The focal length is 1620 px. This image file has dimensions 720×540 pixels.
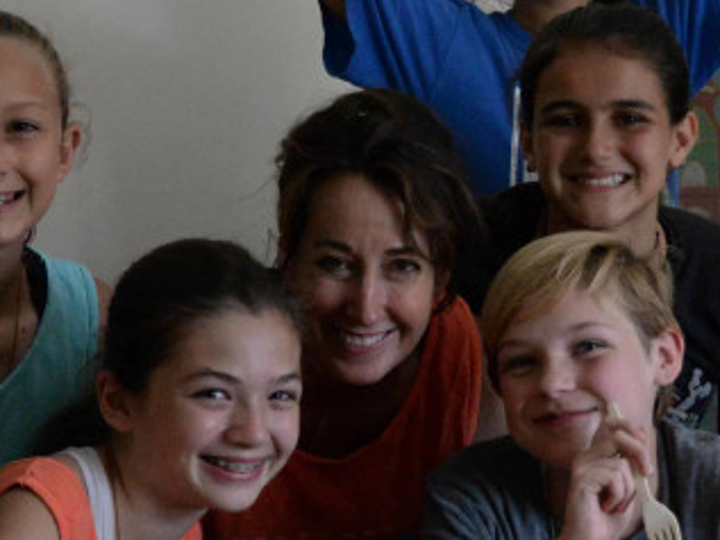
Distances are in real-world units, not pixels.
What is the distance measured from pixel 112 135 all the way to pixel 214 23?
0.30 m

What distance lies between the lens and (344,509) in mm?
1945

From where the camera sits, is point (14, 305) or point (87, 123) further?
point (87, 123)

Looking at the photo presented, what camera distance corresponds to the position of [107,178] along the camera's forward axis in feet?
10.2

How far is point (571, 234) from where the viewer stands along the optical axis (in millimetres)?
1841

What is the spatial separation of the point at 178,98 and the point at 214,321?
1616 mm

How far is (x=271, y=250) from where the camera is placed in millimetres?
3239

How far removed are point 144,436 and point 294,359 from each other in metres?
0.17

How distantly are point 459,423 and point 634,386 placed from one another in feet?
1.02

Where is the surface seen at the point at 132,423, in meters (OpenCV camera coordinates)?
(-0.23, 0.15, 1.64)

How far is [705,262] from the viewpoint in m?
2.20

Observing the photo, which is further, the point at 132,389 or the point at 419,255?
the point at 419,255

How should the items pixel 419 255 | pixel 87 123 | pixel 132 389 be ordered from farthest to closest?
pixel 87 123
pixel 419 255
pixel 132 389

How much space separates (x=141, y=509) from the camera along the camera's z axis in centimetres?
165

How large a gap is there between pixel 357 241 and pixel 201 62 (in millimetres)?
1350

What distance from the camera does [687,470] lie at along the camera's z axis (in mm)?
1767

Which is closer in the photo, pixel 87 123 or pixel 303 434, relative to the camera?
pixel 303 434

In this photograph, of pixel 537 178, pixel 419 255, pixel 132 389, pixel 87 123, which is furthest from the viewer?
pixel 87 123

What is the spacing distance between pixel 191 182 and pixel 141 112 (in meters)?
0.17

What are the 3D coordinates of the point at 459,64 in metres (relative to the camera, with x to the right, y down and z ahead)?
(0.16, -0.34, 2.64)

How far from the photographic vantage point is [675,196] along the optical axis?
2.99 m

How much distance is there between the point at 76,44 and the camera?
306 centimetres

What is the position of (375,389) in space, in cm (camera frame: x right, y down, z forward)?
(2, 15, 202)
